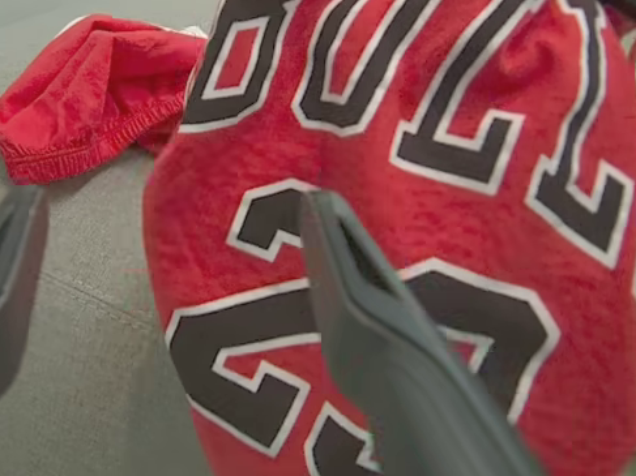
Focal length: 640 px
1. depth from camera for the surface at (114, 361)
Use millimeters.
334 millimeters
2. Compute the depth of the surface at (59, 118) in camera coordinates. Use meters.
0.348 meters
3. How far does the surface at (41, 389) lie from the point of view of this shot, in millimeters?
332 millimeters
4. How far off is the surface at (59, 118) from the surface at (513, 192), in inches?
11.0 inches
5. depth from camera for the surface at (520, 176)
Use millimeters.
151 millimeters
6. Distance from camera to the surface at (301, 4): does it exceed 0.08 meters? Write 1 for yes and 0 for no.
1
